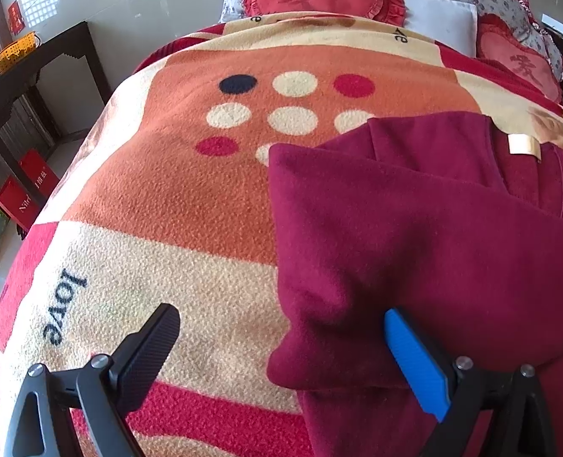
I'd like to know which is nearer the camera: the point at x=293, y=259 or the point at x=405, y=35.
the point at x=293, y=259

Estimate the camera's range to the point at x=343, y=28. Report lengths in centimetres.
approx. 24.5 centimetres

What distance separates the point at x=180, y=371 from the camera (centimetres)?
approx. 11.2 centimetres

Pick the farther one: the point at x=71, y=177 or the point at x=293, y=196.
the point at x=71, y=177

If you stretched a string from the point at x=180, y=371 straight to the point at x=426, y=287, how long would it be (centimetres)?
approx. 13.2 centimetres

What's the distance from my viewpoint to the point at x=426, y=287 (centimetres)?
approx. 11.2 centimetres

